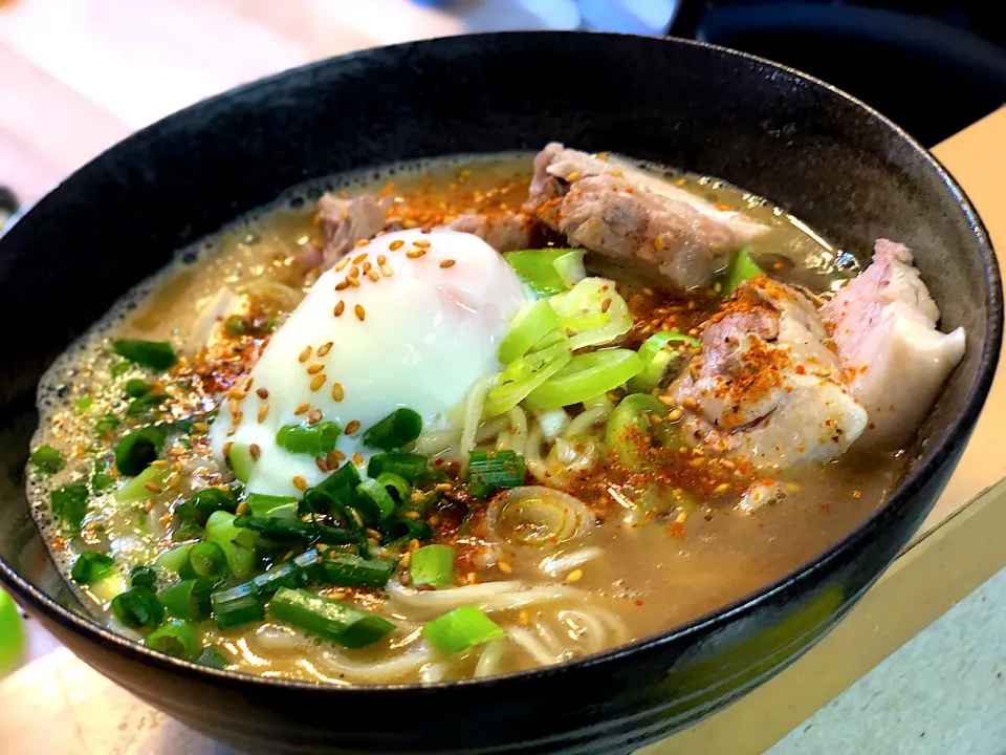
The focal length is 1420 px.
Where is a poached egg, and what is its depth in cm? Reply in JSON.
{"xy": [374, 349], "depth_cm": 25.3}
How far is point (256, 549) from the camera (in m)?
0.235
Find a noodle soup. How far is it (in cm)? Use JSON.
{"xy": [475, 422], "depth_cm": 24.9}
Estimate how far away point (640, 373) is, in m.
0.253
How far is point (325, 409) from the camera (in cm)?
25.2
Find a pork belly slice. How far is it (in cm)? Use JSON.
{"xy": [635, 215], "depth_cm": 27.2}
